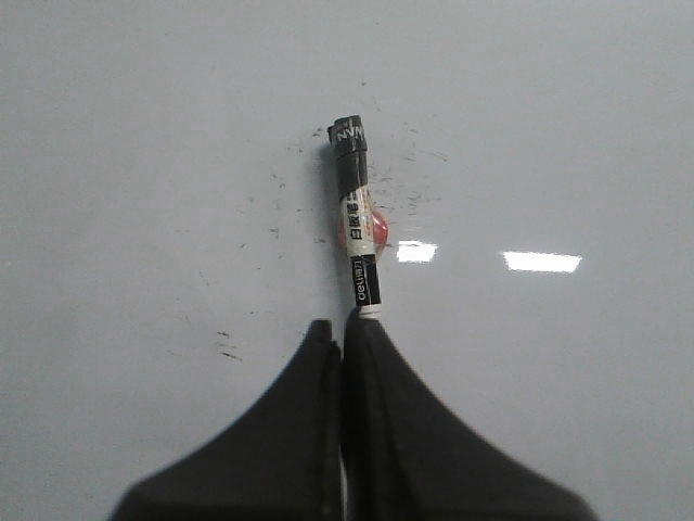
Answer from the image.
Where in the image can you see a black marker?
(355, 216)
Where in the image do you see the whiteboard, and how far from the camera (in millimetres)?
(130, 163), 327 millimeters
